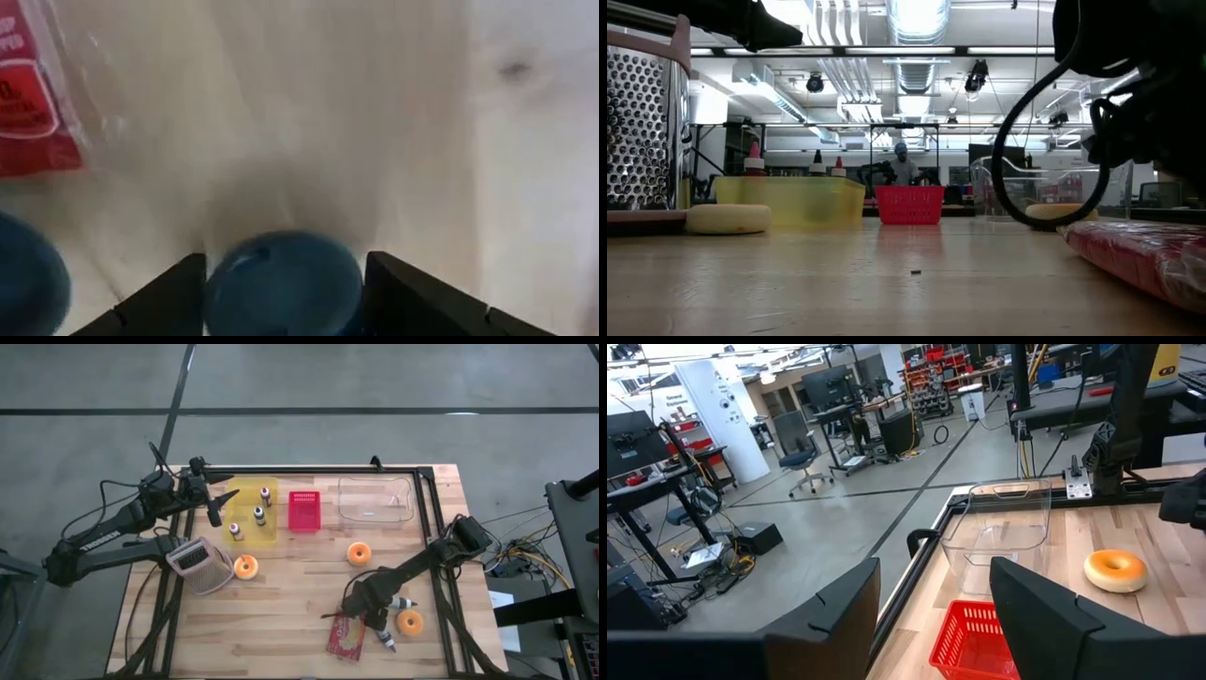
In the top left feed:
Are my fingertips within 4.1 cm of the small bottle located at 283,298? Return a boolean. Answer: true
